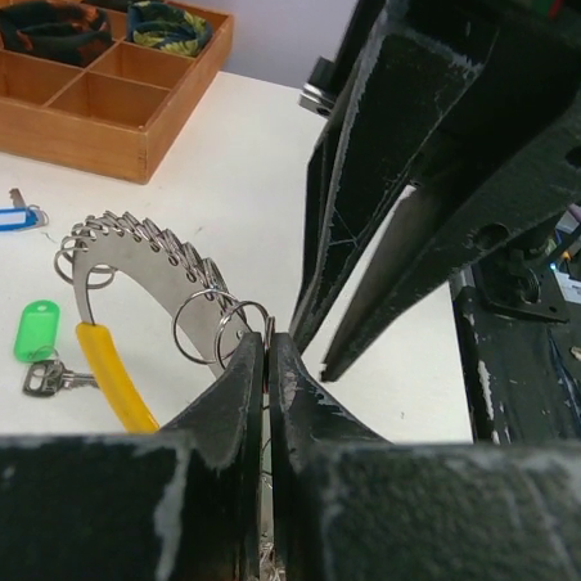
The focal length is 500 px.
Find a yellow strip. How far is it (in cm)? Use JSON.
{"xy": [115, 382], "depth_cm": 20.6}
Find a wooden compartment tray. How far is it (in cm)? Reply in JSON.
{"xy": [108, 138], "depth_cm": 40.2}
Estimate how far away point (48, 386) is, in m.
0.277
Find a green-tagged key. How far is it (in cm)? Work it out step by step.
Pixel: (40, 316)
Opposite edges: (19, 328), (55, 334)
Span in the image = sqrt((55 - 19)^2 + (334 - 328)^2) = 36 px
Physical span: about 2.2 cm
Depth = focal length * physical span / span in the image = 500 * 2.2 / 36 = 30.6 cm
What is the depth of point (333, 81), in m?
0.166
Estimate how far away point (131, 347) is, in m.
0.307
